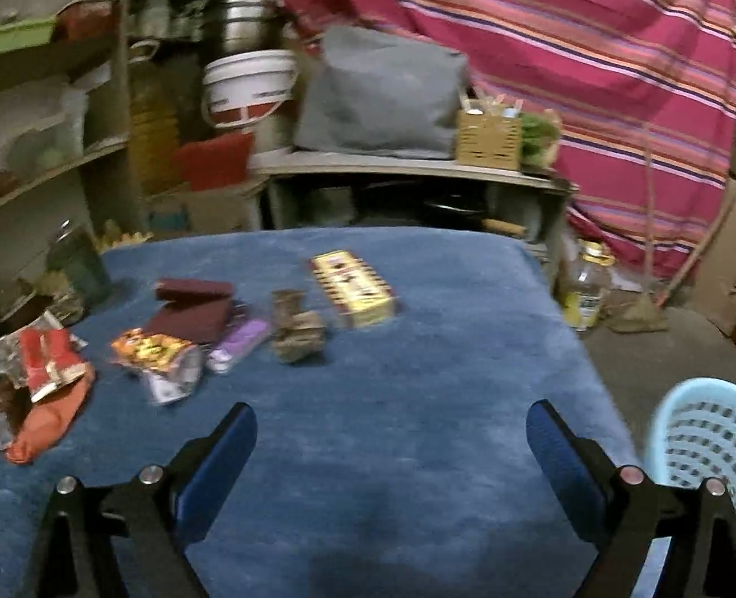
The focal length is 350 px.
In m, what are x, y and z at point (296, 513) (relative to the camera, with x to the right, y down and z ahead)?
(-0.044, 0.126, 0.173)

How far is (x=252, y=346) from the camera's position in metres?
0.31

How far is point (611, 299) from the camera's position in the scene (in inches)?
45.53

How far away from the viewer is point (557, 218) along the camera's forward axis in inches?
29.00

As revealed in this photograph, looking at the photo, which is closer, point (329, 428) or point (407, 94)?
point (329, 428)

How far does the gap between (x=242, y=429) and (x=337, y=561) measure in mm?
114

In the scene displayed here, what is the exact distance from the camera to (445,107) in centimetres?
72.1

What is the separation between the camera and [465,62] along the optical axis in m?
0.67

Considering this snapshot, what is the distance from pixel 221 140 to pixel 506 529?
907mm

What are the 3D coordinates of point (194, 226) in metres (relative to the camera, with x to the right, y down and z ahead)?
(-0.435, -0.180, 0.771)

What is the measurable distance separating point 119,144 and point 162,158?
211 mm

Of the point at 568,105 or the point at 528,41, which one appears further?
the point at 568,105

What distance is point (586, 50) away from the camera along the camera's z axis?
2.465ft

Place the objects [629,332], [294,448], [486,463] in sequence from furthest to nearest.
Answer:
[629,332] → [294,448] → [486,463]

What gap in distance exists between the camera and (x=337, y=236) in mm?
482

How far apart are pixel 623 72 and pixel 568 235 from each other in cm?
68.3

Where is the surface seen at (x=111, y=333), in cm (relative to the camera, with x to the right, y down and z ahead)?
(-30.7, 4.0, 32.6)

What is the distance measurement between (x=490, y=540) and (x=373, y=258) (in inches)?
13.45

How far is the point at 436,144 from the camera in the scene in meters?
0.78

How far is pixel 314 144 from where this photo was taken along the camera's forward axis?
0.95 meters

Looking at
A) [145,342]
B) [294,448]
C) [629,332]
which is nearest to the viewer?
[294,448]

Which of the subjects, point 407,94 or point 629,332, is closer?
point 407,94

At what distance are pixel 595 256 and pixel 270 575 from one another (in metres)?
1.13
